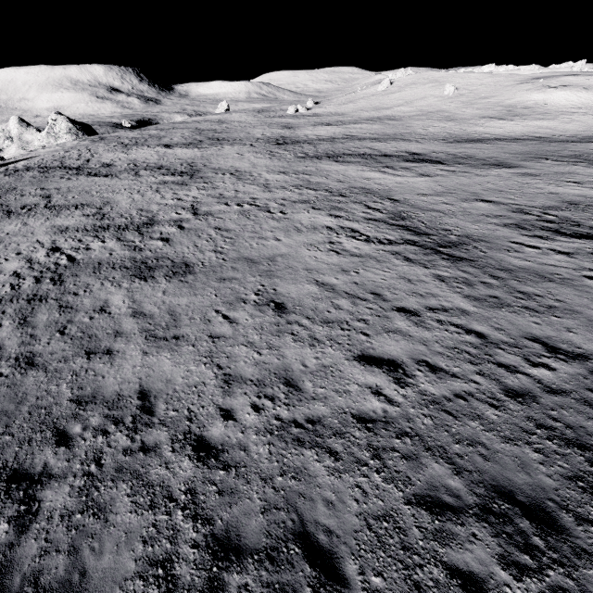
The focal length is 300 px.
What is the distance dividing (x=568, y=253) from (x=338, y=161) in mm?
26196

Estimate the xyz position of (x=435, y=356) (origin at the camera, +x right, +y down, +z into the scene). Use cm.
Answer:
(439, 188, 934)

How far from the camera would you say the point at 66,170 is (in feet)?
119

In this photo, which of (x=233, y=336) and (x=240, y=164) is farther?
(x=240, y=164)

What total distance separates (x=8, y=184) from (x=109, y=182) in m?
10.7

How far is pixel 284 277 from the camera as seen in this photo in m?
13.9

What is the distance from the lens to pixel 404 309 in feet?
37.7

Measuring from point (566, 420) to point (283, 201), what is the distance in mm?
20735

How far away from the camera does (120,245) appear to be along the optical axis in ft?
57.7

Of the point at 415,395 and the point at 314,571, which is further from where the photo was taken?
the point at 415,395

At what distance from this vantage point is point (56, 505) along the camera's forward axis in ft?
20.5

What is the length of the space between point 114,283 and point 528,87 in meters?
92.0

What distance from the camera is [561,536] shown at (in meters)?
5.27

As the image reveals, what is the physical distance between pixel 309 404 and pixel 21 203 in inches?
1236

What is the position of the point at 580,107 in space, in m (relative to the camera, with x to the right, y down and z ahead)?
(54.45, -36.33, 56.84)

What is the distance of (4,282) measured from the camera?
47.2 feet

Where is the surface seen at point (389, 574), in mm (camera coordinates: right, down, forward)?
(1568, 4672, 4992)

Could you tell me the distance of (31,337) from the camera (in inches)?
431

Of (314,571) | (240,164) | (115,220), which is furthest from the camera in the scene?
(240,164)

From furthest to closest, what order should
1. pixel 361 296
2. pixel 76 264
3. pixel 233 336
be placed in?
pixel 76 264 → pixel 361 296 → pixel 233 336

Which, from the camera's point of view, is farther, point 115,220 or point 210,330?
point 115,220

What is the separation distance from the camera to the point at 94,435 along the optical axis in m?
7.59

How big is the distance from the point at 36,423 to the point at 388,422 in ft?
30.5
